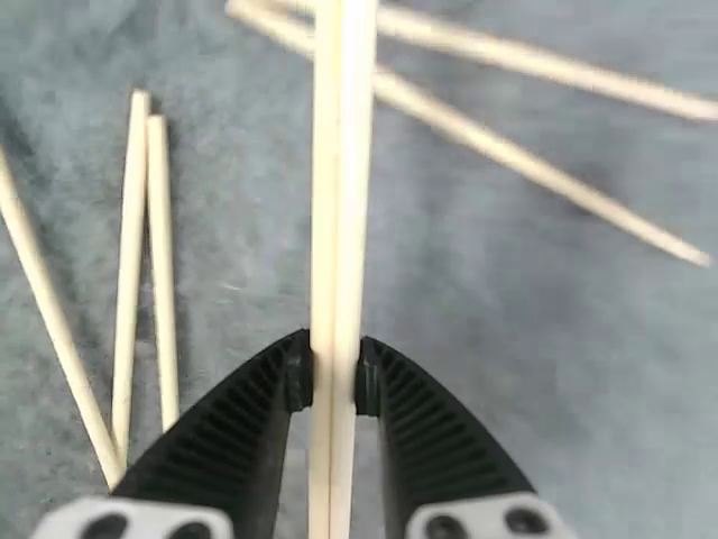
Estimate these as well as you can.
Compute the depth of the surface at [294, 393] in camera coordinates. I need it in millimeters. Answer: Maybe 114 mm.
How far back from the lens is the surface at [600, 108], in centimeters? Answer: Maybe 20.3 cm.
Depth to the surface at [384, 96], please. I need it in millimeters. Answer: Maybe 180 mm.
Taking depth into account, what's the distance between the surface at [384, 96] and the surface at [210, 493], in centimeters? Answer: They're about 14.1 cm apart.
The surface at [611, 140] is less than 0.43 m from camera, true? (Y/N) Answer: Y
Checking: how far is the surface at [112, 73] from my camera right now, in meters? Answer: I'd say 0.155 m.
